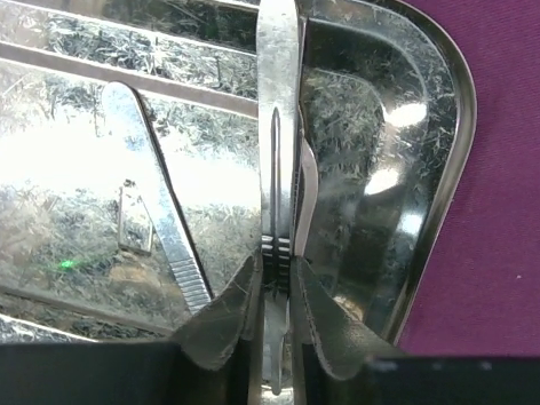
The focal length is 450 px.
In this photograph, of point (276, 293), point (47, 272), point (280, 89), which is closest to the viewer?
point (280, 89)

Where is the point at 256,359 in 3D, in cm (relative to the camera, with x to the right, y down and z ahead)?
(-0.3, 3.2, 9.0)

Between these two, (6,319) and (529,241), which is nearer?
(529,241)

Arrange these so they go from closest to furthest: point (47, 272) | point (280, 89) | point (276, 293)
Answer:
1. point (280, 89)
2. point (276, 293)
3. point (47, 272)

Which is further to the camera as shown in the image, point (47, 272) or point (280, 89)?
point (47, 272)

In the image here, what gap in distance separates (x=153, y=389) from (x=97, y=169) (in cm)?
12.8

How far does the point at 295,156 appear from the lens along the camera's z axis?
0.13 meters

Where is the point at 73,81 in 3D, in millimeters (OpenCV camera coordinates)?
(-60, -37, 140)

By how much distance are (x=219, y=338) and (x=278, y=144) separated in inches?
2.64

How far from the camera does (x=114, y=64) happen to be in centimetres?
13.5

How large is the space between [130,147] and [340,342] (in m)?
0.10

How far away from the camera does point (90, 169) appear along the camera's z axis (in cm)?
15.0

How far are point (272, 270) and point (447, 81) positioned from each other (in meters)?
0.07

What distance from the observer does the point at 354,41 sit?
0.12 metres

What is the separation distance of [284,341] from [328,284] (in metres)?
0.03

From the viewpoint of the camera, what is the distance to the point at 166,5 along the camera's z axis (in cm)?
12.7

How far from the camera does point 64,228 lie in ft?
0.52

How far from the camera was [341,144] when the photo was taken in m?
0.13

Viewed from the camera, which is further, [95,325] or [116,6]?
[95,325]

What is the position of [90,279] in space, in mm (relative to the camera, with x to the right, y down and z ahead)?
(-66, 28, 166)

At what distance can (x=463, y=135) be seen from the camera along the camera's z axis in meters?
0.12

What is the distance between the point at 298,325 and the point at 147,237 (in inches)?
3.16

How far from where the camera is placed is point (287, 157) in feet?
0.44
